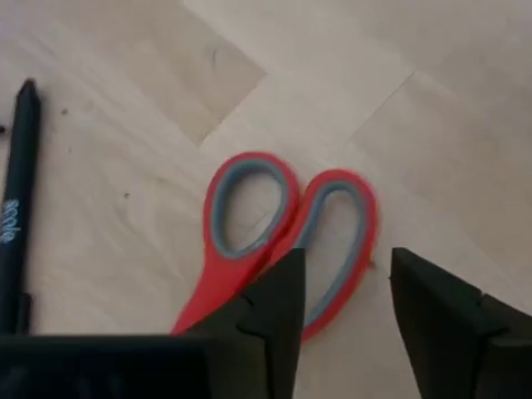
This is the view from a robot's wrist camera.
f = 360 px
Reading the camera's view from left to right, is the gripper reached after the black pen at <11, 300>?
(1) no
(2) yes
(2) yes
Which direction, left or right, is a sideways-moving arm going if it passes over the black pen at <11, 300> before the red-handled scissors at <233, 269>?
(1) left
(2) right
(2) right
